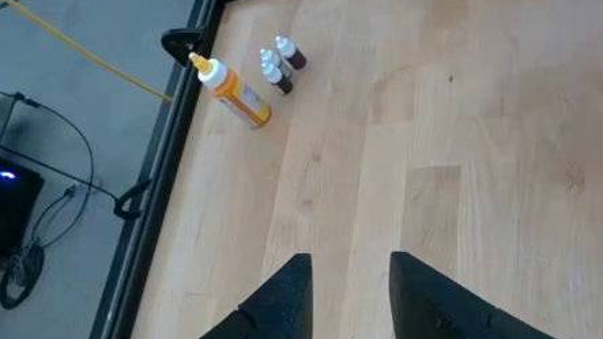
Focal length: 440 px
Of the point at 6,271 and the point at 311,211, which one is farther from the camera?
the point at 6,271
Distance from the point at 526,219 to the point at 110,283?
69 in
Who's closer to the camera, the point at 204,19 or the point at 526,219?
the point at 526,219
Depth to the point at 110,283, please.
69 in
Estimate the depth separation of the point at 91,123 relative to the point at 598,233.
79 in
